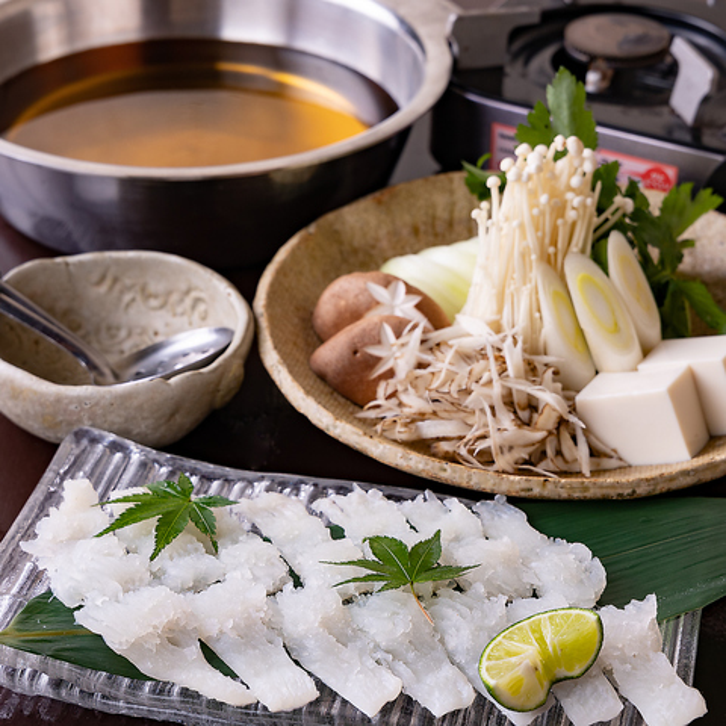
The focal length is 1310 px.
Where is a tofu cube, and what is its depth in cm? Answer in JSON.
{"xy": [645, 415], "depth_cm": 54.6}
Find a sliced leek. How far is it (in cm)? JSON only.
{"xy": [563, 330], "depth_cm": 57.9}
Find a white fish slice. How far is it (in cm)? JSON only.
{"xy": [161, 642], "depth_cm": 45.7}
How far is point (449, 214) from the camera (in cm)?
69.3
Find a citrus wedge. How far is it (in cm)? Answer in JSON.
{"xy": [540, 655], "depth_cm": 44.7}
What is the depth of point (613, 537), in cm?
51.8
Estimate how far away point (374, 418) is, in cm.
57.7
